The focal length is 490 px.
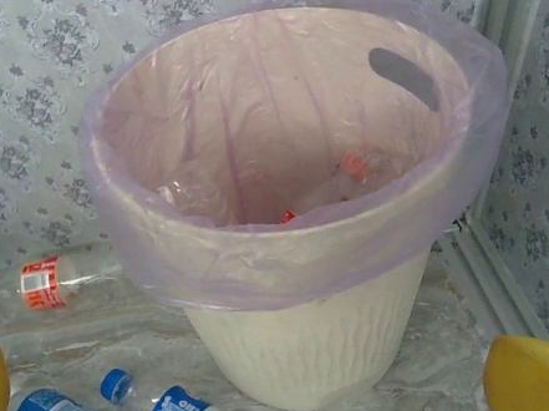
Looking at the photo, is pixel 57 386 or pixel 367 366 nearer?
pixel 367 366

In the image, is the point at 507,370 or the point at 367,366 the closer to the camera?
the point at 507,370

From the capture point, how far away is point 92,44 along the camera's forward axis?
0.46 metres

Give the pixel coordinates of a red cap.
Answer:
[352, 165]

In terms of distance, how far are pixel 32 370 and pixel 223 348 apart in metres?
0.28

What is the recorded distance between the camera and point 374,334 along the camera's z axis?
0.39 m

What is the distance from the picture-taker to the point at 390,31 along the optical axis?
394 millimetres

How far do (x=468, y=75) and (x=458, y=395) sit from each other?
12.60 inches

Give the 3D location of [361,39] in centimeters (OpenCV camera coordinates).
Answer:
(7.5, -14.4, 41.9)

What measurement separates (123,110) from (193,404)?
0.27m

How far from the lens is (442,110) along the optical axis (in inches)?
13.84

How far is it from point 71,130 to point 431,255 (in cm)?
44.3

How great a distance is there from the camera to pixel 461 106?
0.969 feet

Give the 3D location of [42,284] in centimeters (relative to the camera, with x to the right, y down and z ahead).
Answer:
(-26.9, 9.2, 55.2)

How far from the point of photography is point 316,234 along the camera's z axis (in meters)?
0.25

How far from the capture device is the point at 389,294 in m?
0.35

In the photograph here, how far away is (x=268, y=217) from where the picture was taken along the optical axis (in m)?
0.58

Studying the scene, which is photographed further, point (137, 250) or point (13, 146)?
point (13, 146)
